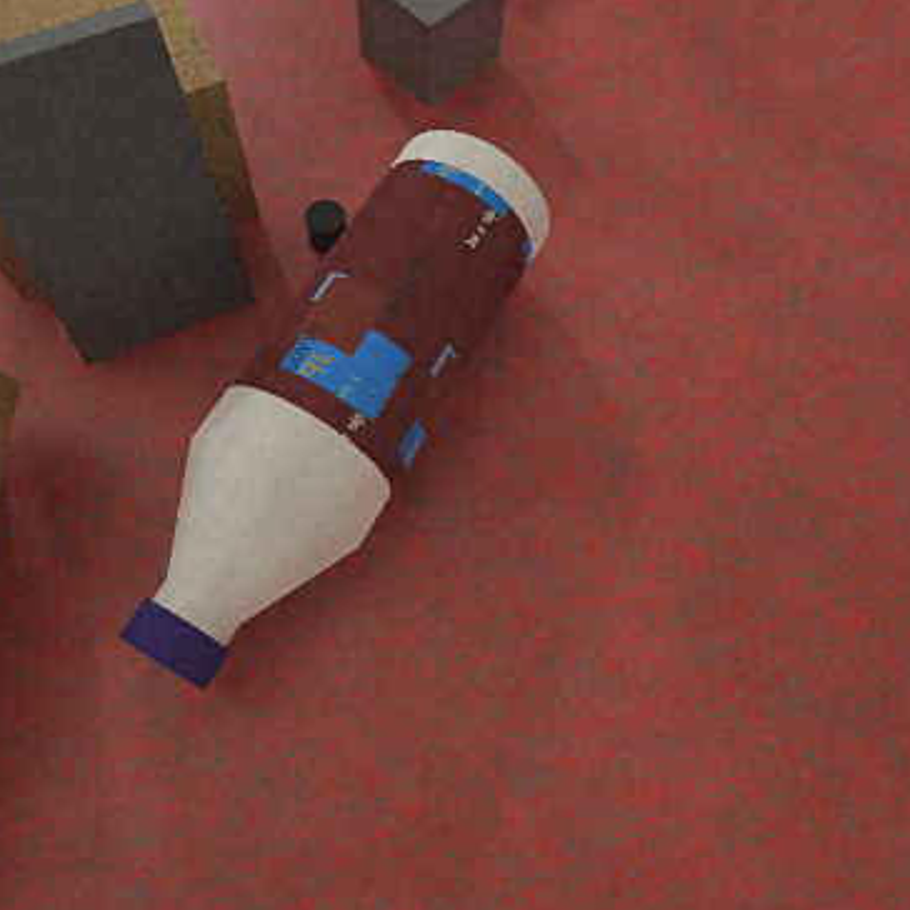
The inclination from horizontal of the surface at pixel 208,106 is 90°.
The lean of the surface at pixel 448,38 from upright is 0°.
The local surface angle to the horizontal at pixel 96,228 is 71°.
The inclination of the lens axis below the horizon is 69°.
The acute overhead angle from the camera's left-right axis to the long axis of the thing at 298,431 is 62°.
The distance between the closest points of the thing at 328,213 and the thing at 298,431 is 1.5 cm.
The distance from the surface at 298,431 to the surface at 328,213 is 12.2 cm.
